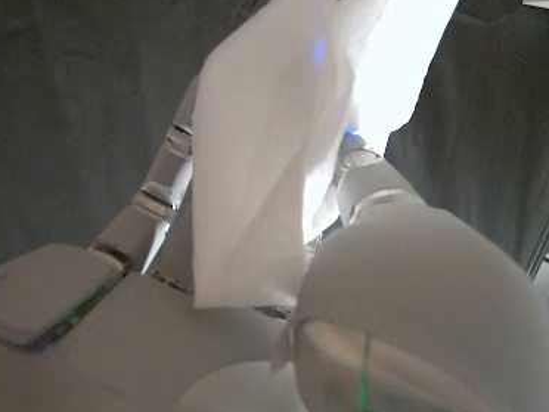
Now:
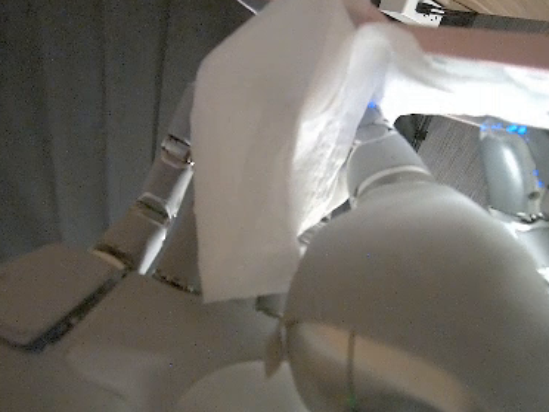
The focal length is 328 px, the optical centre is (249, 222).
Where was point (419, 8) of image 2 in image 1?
out of view
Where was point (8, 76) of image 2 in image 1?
[121, 157]
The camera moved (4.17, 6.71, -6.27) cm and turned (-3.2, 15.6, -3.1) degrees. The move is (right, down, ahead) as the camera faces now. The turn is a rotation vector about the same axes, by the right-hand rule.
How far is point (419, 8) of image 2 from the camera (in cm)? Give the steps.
Match in image 1: out of view, so can't triangulate
Depth by eye: about 68.1 cm
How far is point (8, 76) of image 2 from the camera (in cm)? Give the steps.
Match in image 1: (121, 157)
Lens distortion: small, but non-square pixels can throw off triangulation
Depth by eye: about 46.6 cm
